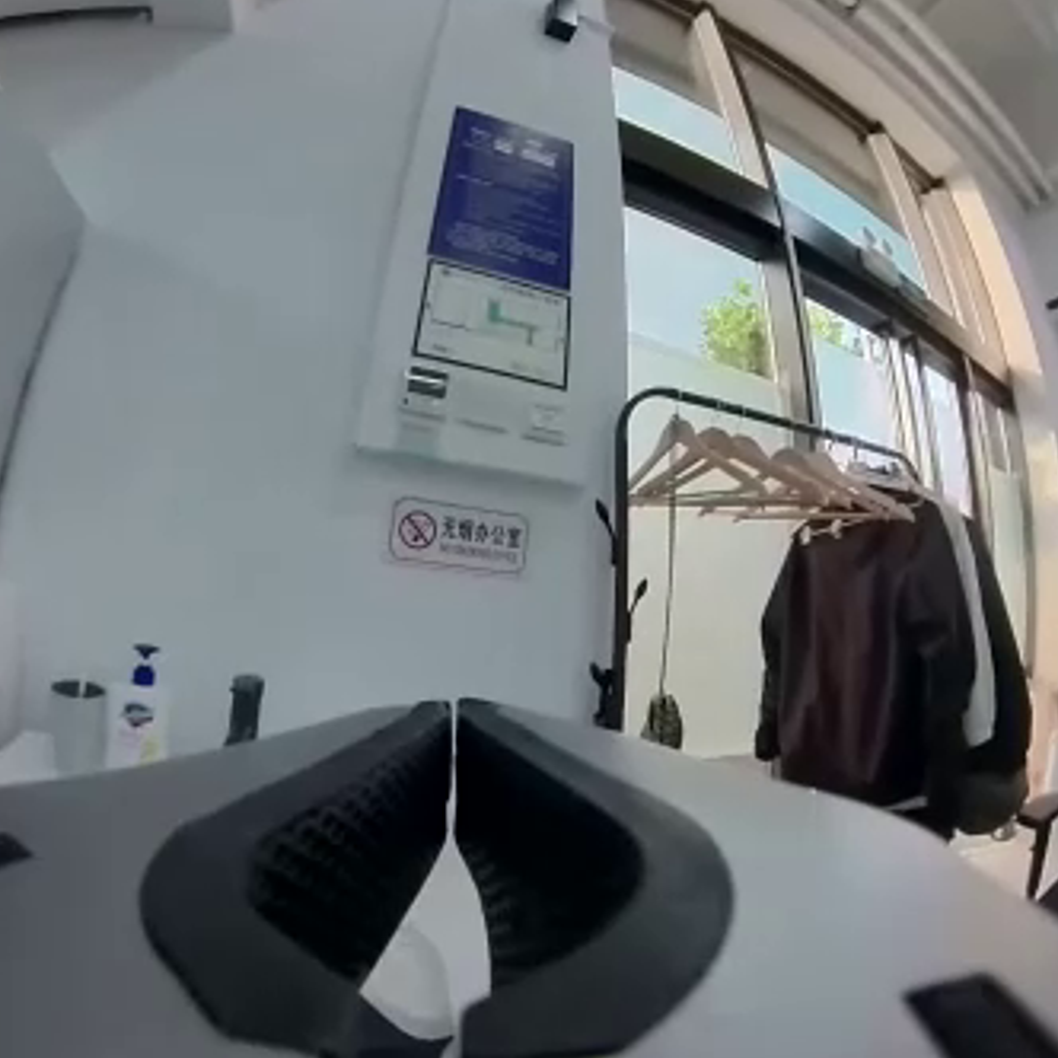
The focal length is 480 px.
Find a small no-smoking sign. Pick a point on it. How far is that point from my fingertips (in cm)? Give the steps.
Where the fingertips would meet: pixel (434, 685), depth ≈ 10.7 cm
Small no-smoking sign: pixel (428, 530), depth ≈ 82.3 cm
Ahead = object depth - fingertip depth = 82.3 - 10.7 = 71.6 cm
Right of the fingertips ≈ -5.4 cm
Down from the fingertips ≈ 7.0 cm
Distance = √(ahead² + right² + down²) = √(71.6² + (-5.4)² + 7.0²) = 72.1 cm
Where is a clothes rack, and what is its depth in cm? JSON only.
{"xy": [702, 399], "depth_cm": 95.4}
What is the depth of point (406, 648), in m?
0.77
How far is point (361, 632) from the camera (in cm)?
75.7
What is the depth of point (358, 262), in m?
0.88
